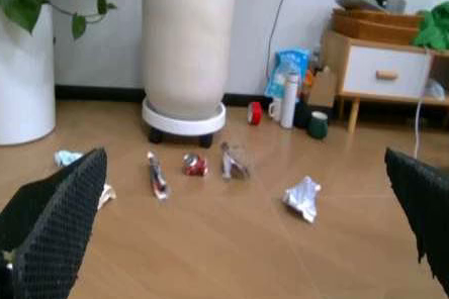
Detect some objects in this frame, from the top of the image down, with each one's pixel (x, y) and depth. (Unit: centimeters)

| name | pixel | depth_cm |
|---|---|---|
| clear plastic bottle | [313, 59] | 191.5 |
| white bottle | [291, 86] | 171.9 |
| dark green mug | [318, 123] | 167.0 |
| crumpled silver foil wrapper | [236, 163] | 126.0 |
| crushed red can | [193, 165] | 123.4 |
| crumpled silver foil wrapper | [300, 197] | 112.3 |

